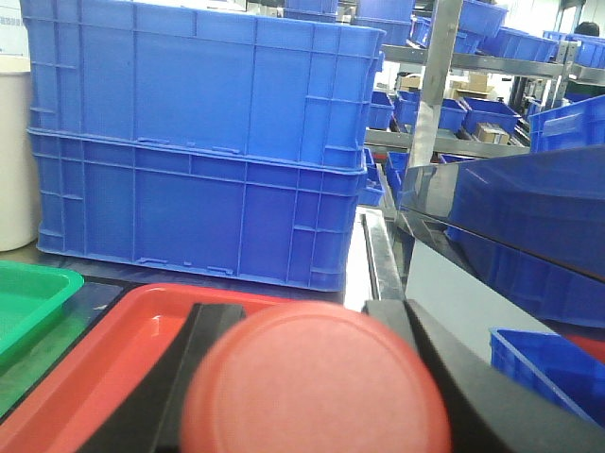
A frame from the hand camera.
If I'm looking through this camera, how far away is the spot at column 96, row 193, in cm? 59.4 centimeters.
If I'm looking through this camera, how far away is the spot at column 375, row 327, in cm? 8.6 centimeters.
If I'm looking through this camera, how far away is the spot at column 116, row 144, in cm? 57.0 centimeters.
